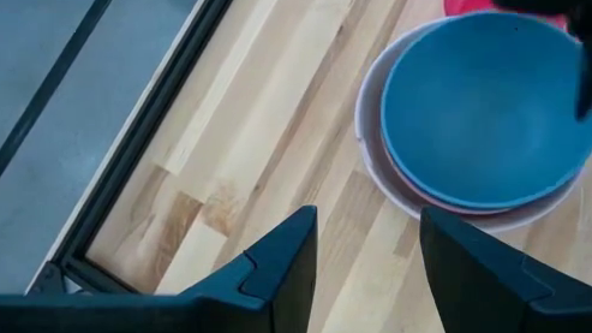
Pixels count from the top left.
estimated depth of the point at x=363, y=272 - 38.4 centimetres
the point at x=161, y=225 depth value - 44.6 centimetres
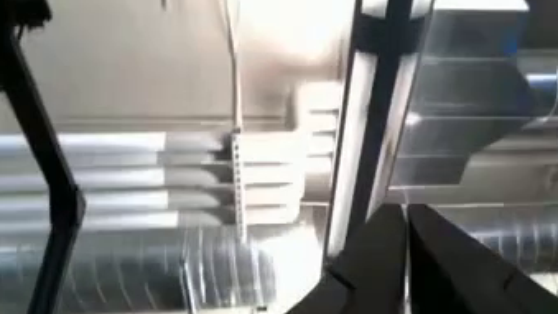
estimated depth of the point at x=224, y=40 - 113.5 centimetres
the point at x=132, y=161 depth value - 135.8 centimetres
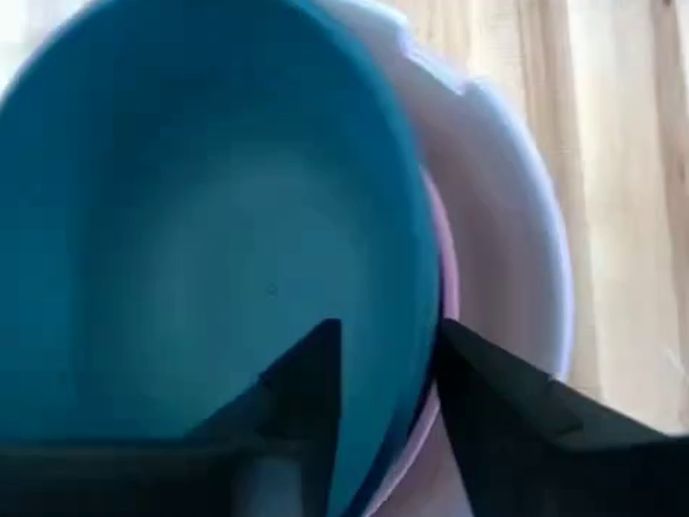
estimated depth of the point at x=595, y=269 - 20.7 centimetres
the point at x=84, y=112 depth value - 14.5 centimetres
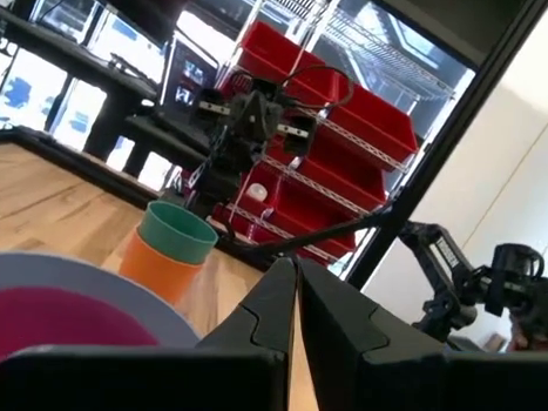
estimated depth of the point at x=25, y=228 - 44.0 centimetres
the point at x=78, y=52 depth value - 104.9 centimetres
